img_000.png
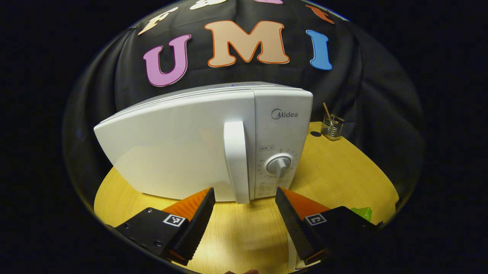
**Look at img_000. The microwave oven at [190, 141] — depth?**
Looks like 5.5 inches.

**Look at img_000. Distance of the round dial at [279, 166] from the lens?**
I'd estimate 6.1 inches.

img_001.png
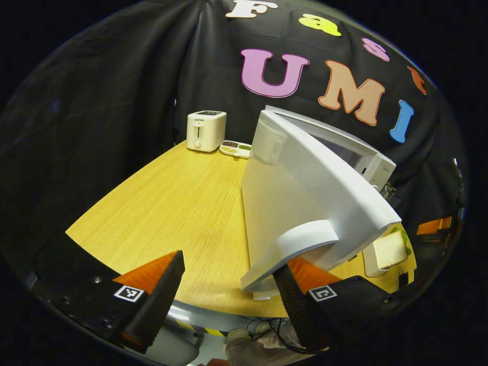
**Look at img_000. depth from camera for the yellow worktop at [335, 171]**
That's 11.4 inches.

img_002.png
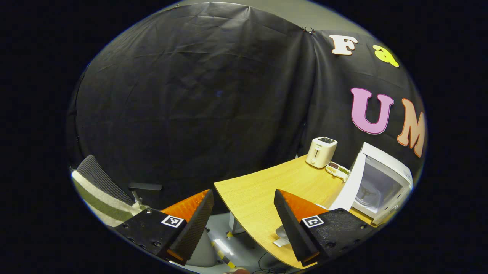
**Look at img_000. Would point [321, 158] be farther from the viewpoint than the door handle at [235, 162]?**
Yep

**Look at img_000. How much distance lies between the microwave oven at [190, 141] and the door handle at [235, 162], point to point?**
roughly 2.6 inches

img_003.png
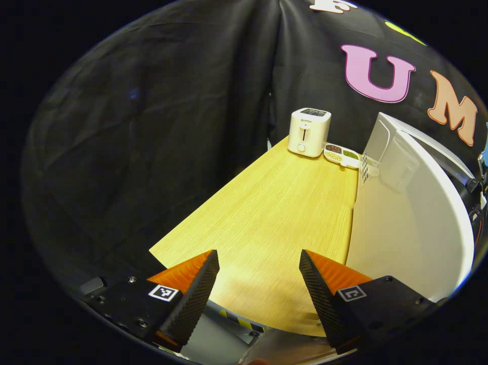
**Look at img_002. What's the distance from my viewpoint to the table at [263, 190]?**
16.6 inches, roughly.

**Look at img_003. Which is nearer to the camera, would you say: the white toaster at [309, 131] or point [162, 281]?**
The nearer one is point [162, 281].

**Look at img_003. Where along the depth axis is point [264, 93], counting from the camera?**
The camera is 26.8 inches from point [264, 93].

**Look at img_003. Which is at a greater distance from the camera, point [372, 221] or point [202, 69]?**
Point [202, 69], it's more distant.

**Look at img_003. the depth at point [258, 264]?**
10.0 inches from the camera.

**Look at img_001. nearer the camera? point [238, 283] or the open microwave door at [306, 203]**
The open microwave door at [306, 203] is closer.

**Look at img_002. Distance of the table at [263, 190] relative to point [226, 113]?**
I get 16.9 inches.

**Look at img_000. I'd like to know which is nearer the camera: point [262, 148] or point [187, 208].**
Point [187, 208] is nearer.

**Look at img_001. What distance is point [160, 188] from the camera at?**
15.1 inches from the camera.

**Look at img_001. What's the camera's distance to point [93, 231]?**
About 8.2 inches.

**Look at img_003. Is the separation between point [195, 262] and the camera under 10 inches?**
Yep

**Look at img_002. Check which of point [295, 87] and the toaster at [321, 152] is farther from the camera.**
point [295, 87]

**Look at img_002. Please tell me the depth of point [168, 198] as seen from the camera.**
Looks like 21.2 inches.

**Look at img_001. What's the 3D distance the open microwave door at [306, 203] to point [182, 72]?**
Estimated: 37.9 inches.

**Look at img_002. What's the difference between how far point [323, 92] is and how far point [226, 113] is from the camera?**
Around 6.8 inches deeper.

